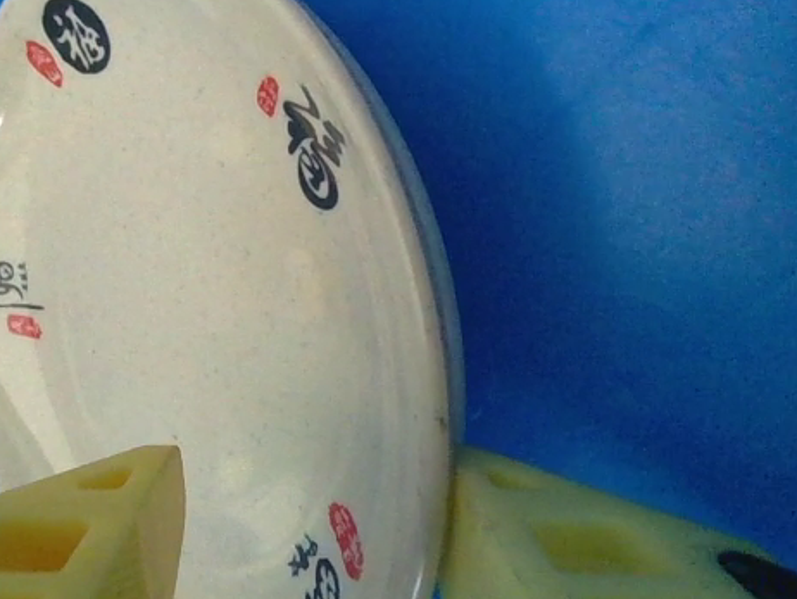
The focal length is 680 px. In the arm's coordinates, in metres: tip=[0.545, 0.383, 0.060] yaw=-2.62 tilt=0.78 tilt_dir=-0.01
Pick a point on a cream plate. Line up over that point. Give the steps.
Cream plate: pixel (195, 254)
Spot straight below the gripper: (357, 452)
Gap right in the picture ≈ -0.043 m
Gap up in the picture ≈ 0.026 m
Picture right, in the arm's axes = (cos(yaw), sin(yaw)) = (cos(-2.62), sin(-2.62)) = (-0.867, -0.498)
Picture up, in the arm's axes = (-sin(yaw), cos(yaw)) = (0.498, -0.867)
Move = gap right × picture right + gap up × picture up = -0.043 × (-0.867, -0.498) + 0.026 × (0.498, -0.867) = (0.050, -0.001) m
Goal = tip + move = (0.545, 0.383) + (0.050, -0.001) = (0.595, 0.382) m
Length of the move = √(0.050² + (-0.001)²) = 0.050 m
Already lined up (within 0.02 m)? 0.050 ≥ 0.02, so no
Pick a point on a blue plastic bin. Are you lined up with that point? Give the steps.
Blue plastic bin: pixel (587, 11)
Spot straight below the gripper: (357, 452)
Gap right in the picture ≈ 0.026 m
Gap up in the picture ≈ 0.063 m
Picture right, in the arm's axes = (cos(yaw), sin(yaw)) = (cos(-2.62), sin(-2.62)) = (-0.867, -0.498)
Picture up, in the arm's axes = (-sin(yaw), cos(yaw)) = (0.498, -0.867)
Move = gap right × picture right + gap up × picture up = 0.026 × (-0.867, -0.498) + 0.063 × (0.498, -0.867) = (0.009, -0.068) m
Goal = tip + move = (0.545, 0.383) + (0.009, -0.068) = (0.554, 0.315) m
Length of the move = √(0.009² + (-0.068)²) = 0.069 m
Lined up (within 0.02 m)? 0.069 ≥ 0.02, so no
